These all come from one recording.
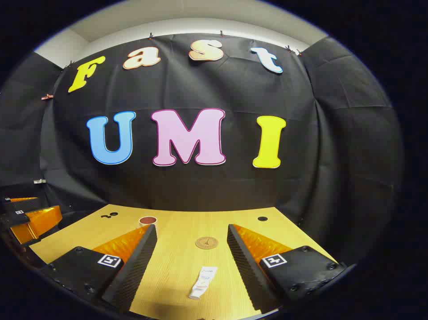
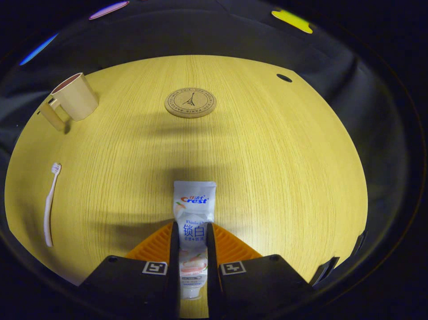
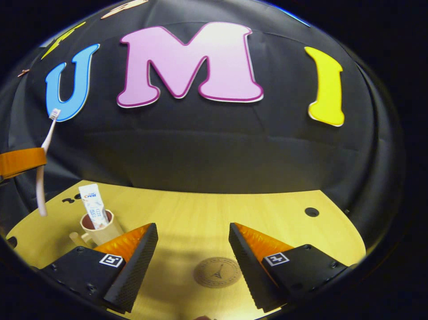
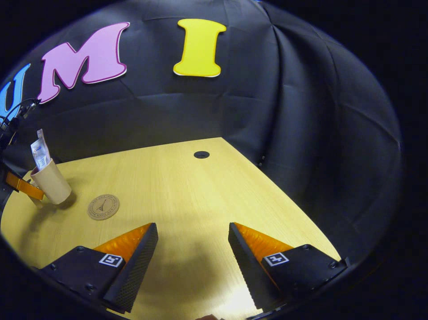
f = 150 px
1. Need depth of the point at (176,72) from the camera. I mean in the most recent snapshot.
38.2 cm
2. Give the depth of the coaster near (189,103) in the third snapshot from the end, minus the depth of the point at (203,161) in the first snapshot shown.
-46.9 cm
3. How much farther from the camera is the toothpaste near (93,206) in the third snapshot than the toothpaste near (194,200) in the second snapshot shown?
6.4 cm
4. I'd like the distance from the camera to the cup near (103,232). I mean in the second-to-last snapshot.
16.8 cm
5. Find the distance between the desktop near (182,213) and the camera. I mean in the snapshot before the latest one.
38.8 cm
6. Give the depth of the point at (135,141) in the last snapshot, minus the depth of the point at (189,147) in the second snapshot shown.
30.4 cm
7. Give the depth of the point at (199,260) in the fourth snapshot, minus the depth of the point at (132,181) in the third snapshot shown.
-29.5 cm
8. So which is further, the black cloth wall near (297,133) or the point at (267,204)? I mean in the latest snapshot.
The black cloth wall near (297,133)
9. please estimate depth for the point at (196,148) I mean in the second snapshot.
19.9 cm
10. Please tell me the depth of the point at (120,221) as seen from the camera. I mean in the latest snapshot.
22.6 cm
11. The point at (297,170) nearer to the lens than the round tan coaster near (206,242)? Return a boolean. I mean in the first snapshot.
False
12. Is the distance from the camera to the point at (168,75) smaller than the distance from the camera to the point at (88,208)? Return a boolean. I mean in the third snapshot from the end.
False
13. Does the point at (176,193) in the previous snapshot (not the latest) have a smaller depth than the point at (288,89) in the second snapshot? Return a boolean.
False
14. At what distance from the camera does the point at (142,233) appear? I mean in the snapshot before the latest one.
10.8 cm
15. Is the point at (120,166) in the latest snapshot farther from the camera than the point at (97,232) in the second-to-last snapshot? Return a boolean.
True
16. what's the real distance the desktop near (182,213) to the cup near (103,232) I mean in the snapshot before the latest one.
24.5 cm
